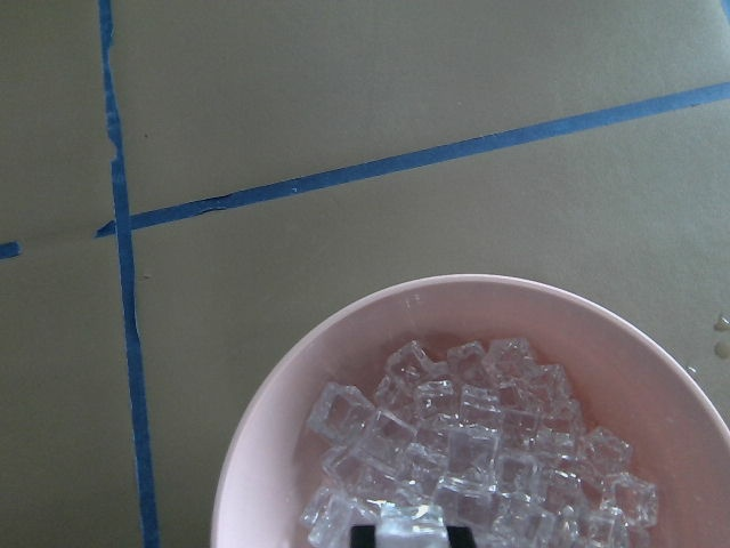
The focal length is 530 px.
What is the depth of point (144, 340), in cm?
32.5
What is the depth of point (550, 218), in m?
0.315
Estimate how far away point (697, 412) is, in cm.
19.8
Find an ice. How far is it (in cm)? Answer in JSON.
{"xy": [340, 413], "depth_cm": 26.3}
